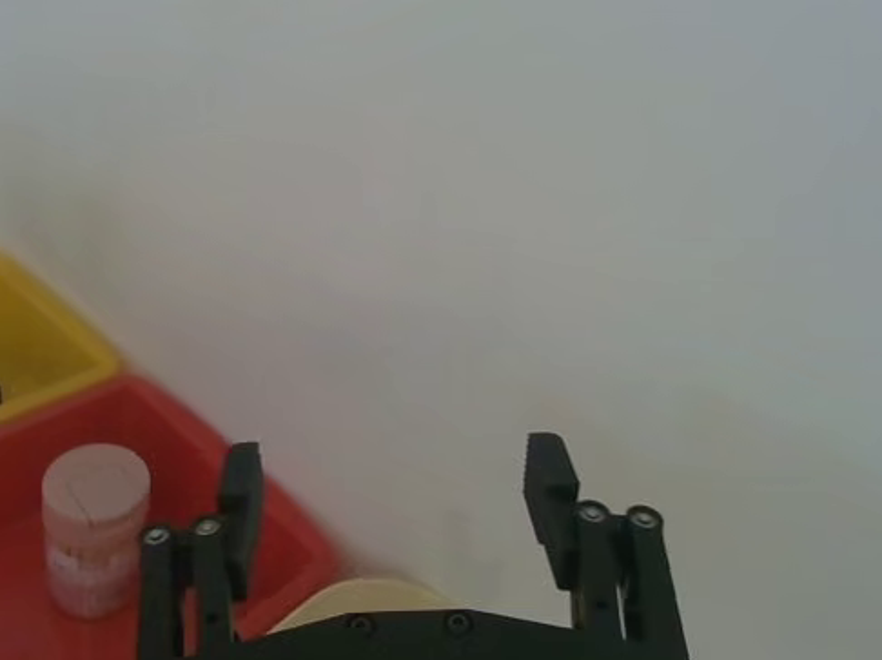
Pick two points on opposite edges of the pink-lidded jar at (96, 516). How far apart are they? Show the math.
Actual span ≈ 8.8 cm
Edge pixels: (96, 445), (96, 617)
Apparent span = 617 - 445 = 172 px
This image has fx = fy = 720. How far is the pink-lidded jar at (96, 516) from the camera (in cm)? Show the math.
Distance = focal length × actual span / apparent span = 720 × 8.8 / 172 = 36.8 cm
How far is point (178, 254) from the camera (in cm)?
38.7
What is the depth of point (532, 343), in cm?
27.1
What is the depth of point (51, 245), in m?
0.467
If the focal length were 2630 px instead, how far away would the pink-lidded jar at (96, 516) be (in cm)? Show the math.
Distance = focal length × actual span / apparent span = 2630 × 8.8 / 172 = 134.6 cm
